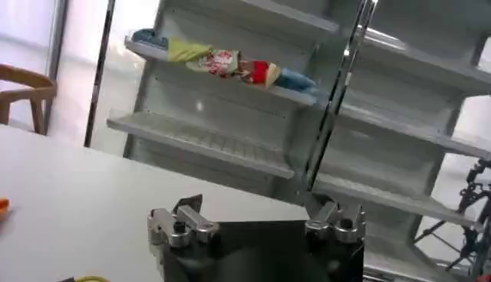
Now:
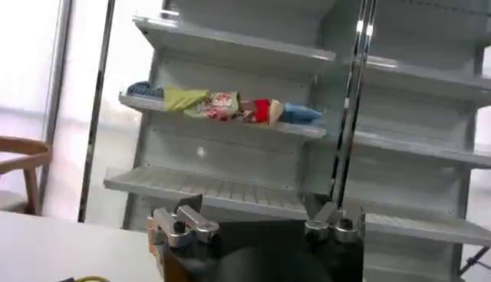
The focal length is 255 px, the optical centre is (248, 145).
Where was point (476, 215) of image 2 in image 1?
[440, 193]
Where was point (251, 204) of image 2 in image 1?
[238, 157]
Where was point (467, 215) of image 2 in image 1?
[432, 192]
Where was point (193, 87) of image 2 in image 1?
[198, 41]
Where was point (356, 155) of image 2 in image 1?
[341, 126]
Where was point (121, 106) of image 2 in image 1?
[125, 50]
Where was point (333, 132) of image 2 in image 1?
[323, 102]
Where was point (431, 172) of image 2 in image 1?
[409, 151]
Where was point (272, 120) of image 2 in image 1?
[268, 83]
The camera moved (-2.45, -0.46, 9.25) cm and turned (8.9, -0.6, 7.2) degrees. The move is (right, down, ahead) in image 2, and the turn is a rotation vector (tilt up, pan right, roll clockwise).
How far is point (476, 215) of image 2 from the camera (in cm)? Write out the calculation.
Match in image 1: (440, 193)
Lens distortion: small
With the camera's turn undone = (440, 193) rotated by (-8.9, 0.6, -7.2) degrees = (458, 210)
Parallax in x = 458 - 476 = -18 px
Pixels from centre = 458 - 248 = 210 px
Depth = (focal length × move right - pixels from centre × move ahead) / parallax = (255 × (-2.45) - 210 × 9.25) / (-18) = (-624.75 - 1942.5) / (-18) = -2567.25 / (-18) = 142.6 cm
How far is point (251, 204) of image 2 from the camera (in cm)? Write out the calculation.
Match in image 1: (238, 157)
Lens distortion: small
With the camera's turn undone = (238, 157) rotated by (-8.9, 0.6, -7.2) degrees = (245, 198)
Parallax in x = 245 - 251 = -6 px, too small to triangulate
Depth ≈ 107.6 cm
